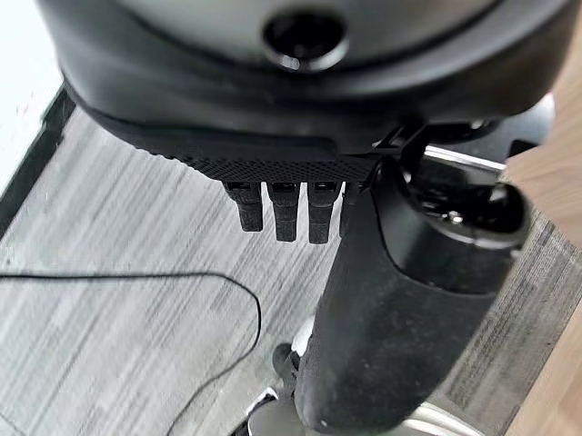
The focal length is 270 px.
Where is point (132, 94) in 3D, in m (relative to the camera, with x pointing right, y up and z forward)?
(-0.032, 0.025, 0.051)

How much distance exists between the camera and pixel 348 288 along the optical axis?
0.06 metres

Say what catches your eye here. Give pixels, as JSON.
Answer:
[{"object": "grey carpet", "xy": [119, 301]}]

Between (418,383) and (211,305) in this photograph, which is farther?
(211,305)

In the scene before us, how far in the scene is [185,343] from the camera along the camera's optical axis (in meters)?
0.60

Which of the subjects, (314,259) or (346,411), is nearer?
(346,411)

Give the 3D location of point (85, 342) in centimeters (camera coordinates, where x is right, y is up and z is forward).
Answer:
(-49.7, -26.0, 62.4)

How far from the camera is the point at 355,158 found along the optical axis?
7.1cm

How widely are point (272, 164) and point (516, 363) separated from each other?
0.72 m

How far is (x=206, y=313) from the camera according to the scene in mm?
607

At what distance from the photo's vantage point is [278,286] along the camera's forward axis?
59.9 centimetres

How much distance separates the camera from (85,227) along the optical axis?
64.4 centimetres

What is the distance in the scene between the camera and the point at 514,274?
587mm

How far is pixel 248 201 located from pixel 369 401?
0.11m

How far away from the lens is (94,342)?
2.042 feet

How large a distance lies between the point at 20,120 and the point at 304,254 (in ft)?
2.26

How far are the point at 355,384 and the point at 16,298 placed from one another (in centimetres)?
91.6
